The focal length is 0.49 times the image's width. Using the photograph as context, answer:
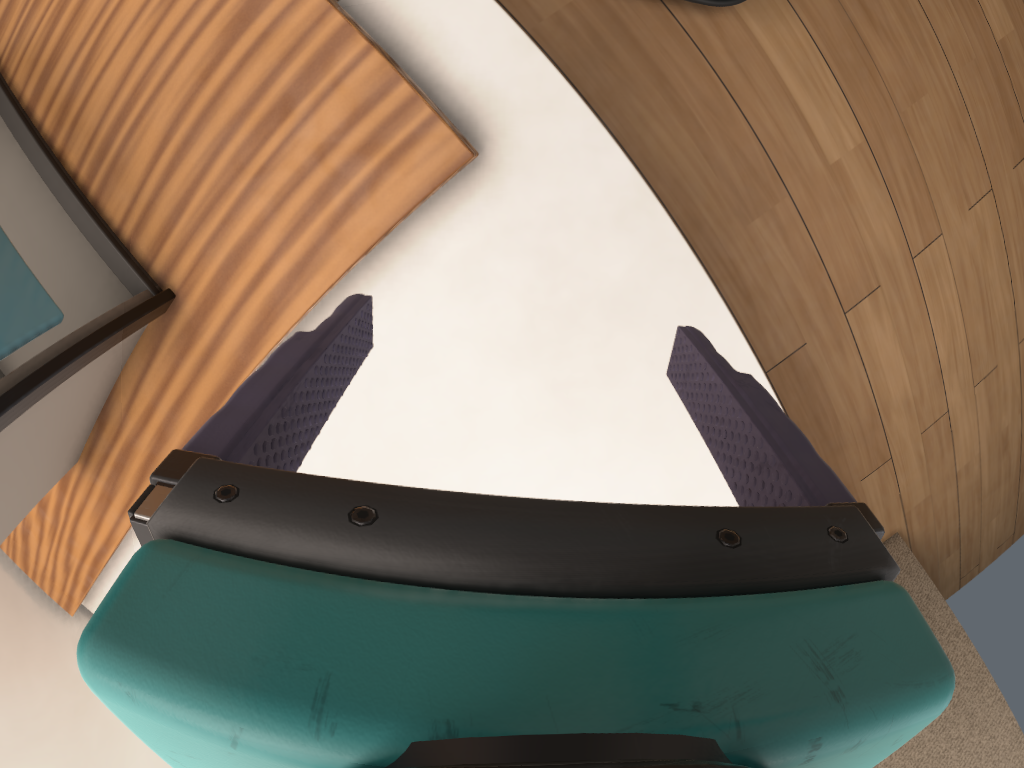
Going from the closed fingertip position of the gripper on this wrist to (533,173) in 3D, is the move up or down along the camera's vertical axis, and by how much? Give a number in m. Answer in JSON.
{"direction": "up", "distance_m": 0.125}

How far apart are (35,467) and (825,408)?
1.617 m

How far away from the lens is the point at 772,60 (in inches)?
32.83

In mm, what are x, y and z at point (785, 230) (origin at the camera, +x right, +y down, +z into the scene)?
(647, -363, 1016)

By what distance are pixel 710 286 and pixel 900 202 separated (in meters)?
1.118

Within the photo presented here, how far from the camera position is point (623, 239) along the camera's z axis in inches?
13.57

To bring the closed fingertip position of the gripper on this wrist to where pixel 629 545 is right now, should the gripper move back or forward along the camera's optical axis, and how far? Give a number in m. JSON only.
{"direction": "back", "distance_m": 0.136}

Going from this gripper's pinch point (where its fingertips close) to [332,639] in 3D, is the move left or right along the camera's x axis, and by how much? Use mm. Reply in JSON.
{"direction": "left", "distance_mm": 26}

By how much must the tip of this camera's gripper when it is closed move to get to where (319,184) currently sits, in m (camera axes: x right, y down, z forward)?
(-0.130, -0.108, 0.080)

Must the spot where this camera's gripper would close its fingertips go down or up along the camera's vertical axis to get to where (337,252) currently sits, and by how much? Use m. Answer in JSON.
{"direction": "up", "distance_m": 0.067}

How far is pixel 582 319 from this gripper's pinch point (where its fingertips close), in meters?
0.176

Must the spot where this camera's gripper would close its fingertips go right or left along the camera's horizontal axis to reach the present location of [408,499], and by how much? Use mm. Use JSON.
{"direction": "left", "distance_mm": 22}

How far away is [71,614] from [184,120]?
878 mm

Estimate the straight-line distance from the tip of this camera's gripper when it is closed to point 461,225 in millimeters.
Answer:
168

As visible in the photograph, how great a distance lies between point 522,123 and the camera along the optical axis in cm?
30.8

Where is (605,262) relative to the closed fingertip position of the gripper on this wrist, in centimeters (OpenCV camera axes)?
(6.3, -6.8, 14.6)

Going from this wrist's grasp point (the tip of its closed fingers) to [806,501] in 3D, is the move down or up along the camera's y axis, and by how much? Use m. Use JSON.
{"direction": "down", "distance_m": 0.049}

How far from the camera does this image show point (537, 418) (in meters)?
0.414

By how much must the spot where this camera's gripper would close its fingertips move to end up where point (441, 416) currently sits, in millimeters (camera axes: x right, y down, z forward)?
(-65, 48, 207)

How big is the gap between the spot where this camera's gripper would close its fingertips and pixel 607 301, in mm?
178
